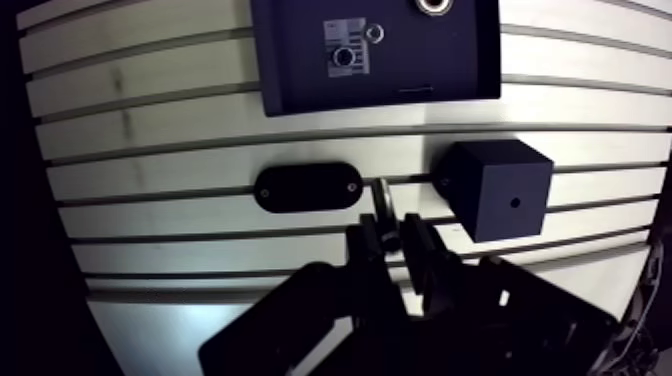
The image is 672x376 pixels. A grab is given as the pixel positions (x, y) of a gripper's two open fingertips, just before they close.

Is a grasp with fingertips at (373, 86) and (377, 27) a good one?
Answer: No

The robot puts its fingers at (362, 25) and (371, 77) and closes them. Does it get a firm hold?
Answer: No

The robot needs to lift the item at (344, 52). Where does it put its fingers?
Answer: [[332, 77], [351, 36]]

